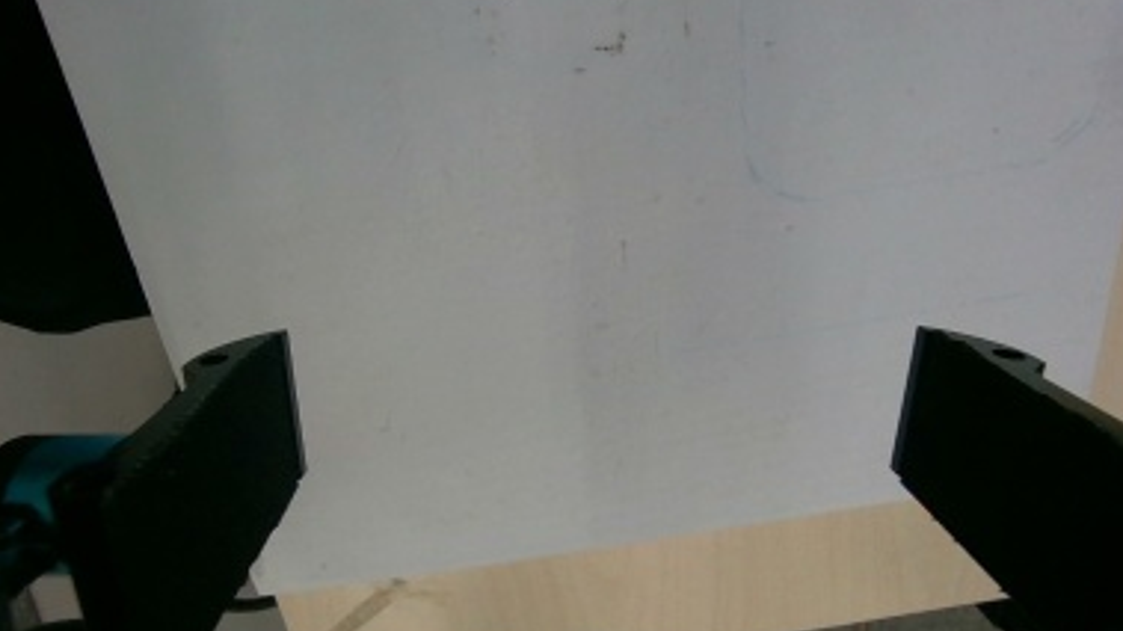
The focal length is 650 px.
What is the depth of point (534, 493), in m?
0.37
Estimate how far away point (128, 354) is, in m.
0.97
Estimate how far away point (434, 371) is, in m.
0.34
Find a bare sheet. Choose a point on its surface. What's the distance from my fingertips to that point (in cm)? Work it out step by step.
Where the fingertips would meet: at (577, 351), depth ≈ 11.2 cm
Bare sheet: at (597, 256), depth ≈ 32.3 cm
Ahead = object depth - fingertip depth = 32.3 - 11.2 = 21.1 cm
Right of the fingertips ≈ 2.6 cm
Down from the fingertips ≈ -3.5 cm
Distance = √(ahead² + right² + down²) = √(21.1² + 2.6² + (-3.5)²) = 21.5 cm
